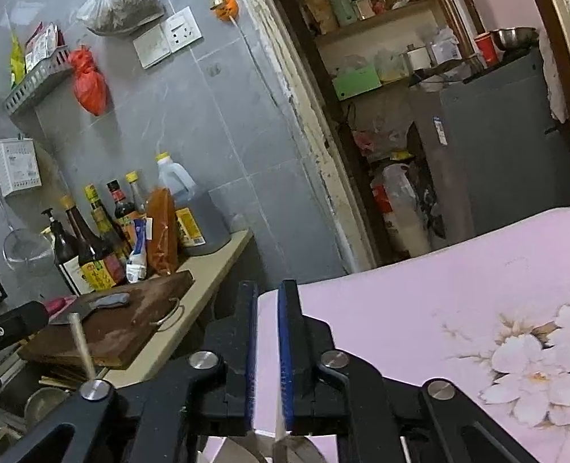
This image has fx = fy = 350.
[request] What's the z-distance of pixel x=355, y=287 from the camera?
[reply] 0.440m
[request] Find the distance between the pink flowered cloth at x=457, y=306 and pixel x=236, y=236.
[reply] 0.581m
[request] Range to the pink flowered cloth at x=457, y=306?
[reply] 0.337m
[request] How far from pixel x=293, y=360 is pixel x=191, y=169?
[reply] 0.787m
[request] Identify whichever of pixel x=236, y=236 and pixel x=206, y=352 lies farther from the camera.
[reply] pixel x=236, y=236
[request] Estimate, in the real 3D scene, the distance from pixel x=211, y=90 to pixel x=405, y=117.
[reply] 1.401m
[request] Can you tell how much farther the camera is from pixel x=211, y=90 than from pixel x=293, y=360?
[reply] 0.644m
[request] What's the range from the camera to pixel x=405, y=117?
[reply] 1.800m
